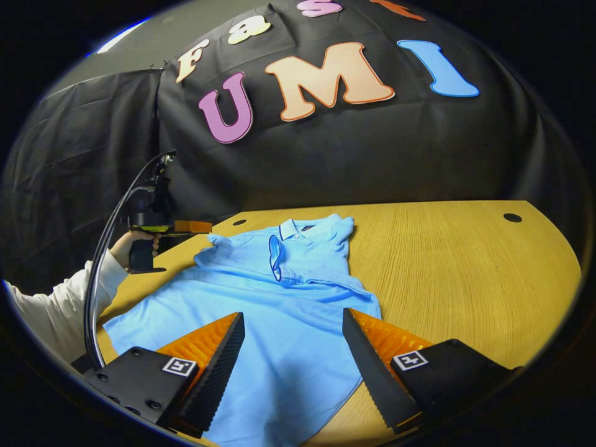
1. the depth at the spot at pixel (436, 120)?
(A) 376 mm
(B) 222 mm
A
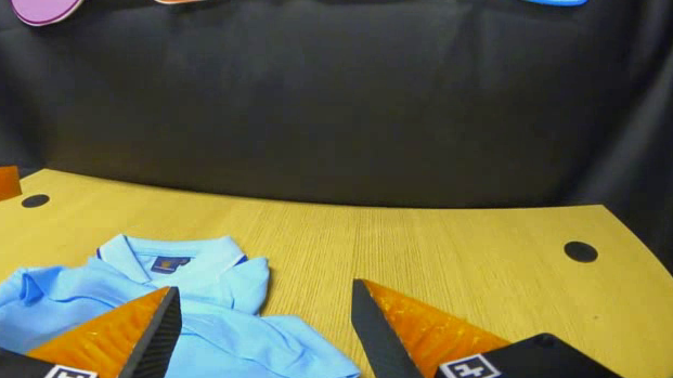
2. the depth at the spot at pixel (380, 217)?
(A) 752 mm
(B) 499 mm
B
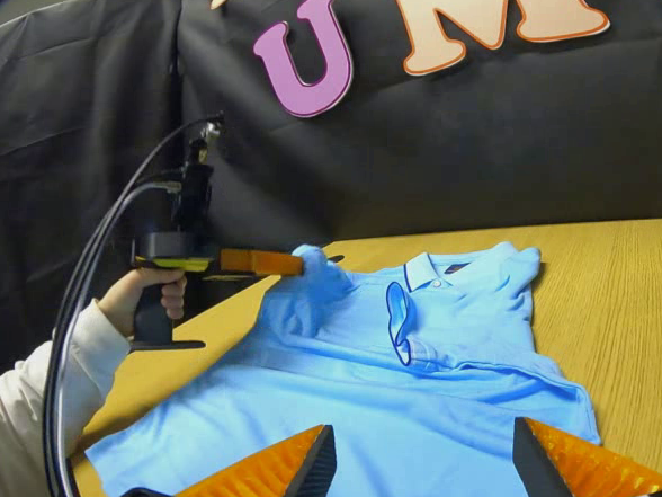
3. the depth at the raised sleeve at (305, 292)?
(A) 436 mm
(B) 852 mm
A
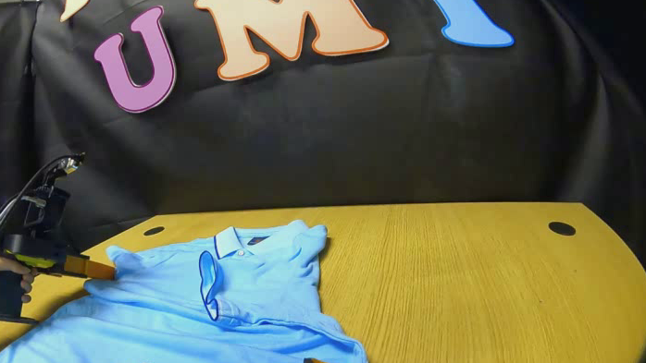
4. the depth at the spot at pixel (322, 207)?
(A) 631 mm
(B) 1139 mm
A
